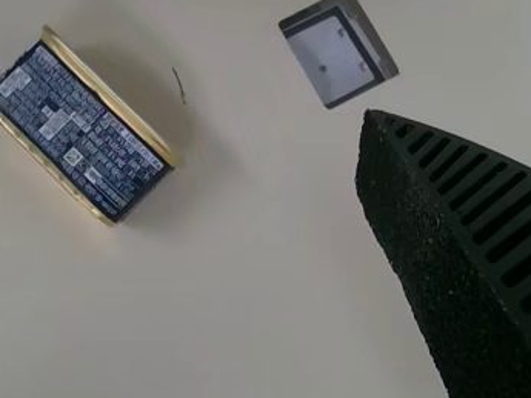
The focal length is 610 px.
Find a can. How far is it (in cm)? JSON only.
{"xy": [76, 134], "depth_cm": 29.1}
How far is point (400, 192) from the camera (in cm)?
10.7
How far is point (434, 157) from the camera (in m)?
0.105
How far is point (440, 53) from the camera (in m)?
0.365
